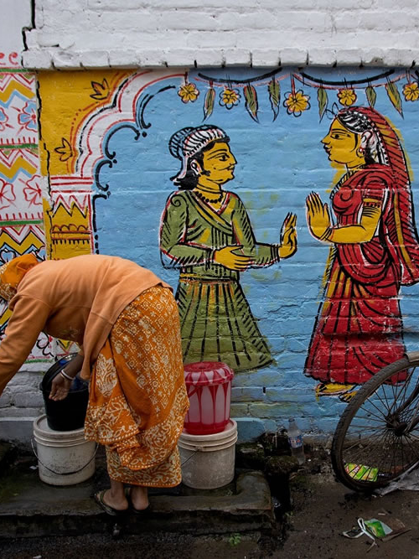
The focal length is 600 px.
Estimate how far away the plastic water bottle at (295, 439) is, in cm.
408.6
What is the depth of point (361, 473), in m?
3.795
